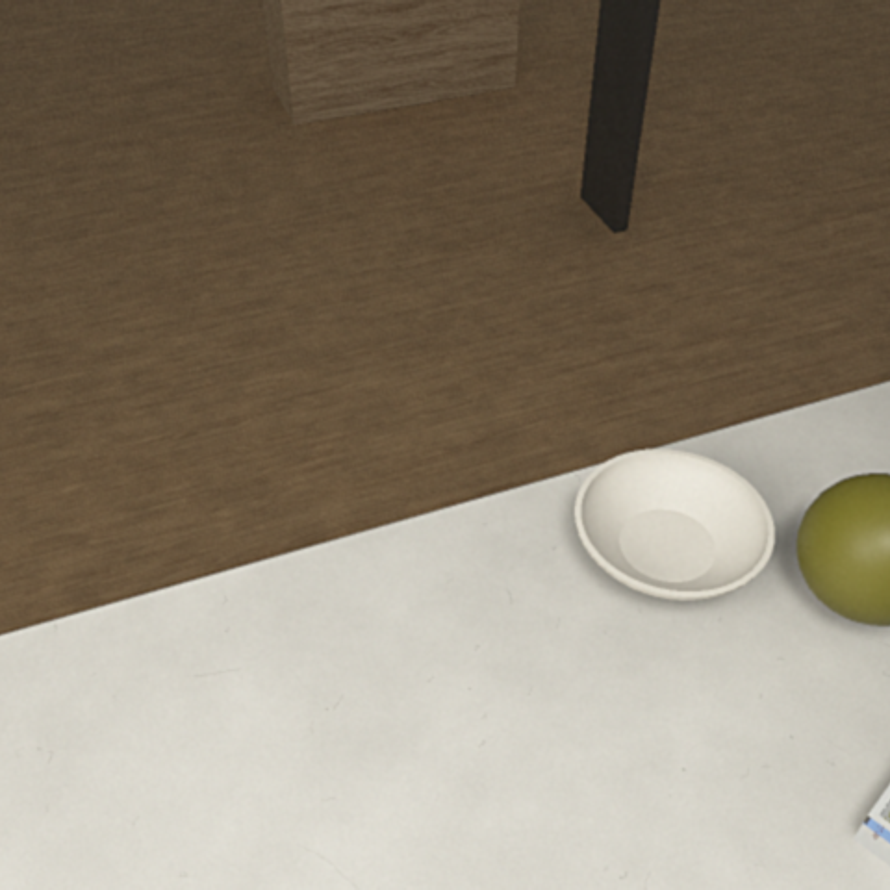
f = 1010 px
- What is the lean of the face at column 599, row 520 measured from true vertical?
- 53 deg
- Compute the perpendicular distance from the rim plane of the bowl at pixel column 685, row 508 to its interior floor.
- 1.9 centimetres
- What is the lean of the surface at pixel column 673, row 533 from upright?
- 90 deg
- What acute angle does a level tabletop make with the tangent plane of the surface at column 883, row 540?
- 38 deg
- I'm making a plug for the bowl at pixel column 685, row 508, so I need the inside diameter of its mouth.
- 8.5 centimetres
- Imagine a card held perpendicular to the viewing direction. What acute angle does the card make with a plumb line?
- 44 deg
